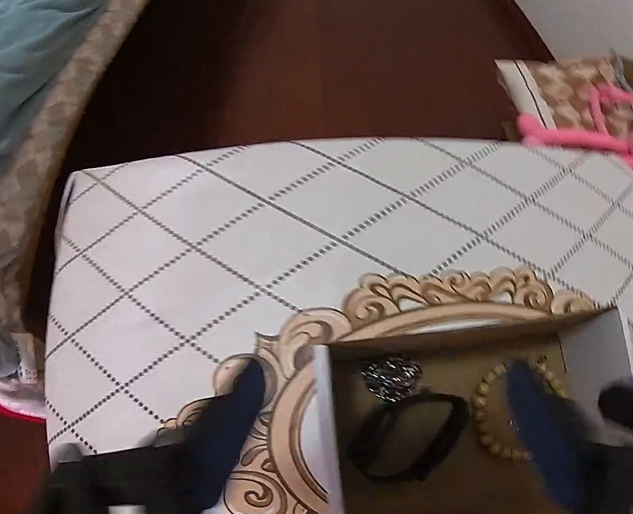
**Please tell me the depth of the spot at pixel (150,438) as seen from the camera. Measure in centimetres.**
around 21.4 cm

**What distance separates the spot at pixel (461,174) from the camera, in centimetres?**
around 28.2 cm

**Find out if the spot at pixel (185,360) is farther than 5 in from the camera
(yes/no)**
yes

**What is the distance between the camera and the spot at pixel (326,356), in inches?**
around 6.4 in

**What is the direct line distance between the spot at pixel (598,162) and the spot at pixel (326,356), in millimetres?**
around 337 mm

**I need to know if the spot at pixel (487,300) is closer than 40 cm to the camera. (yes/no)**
yes

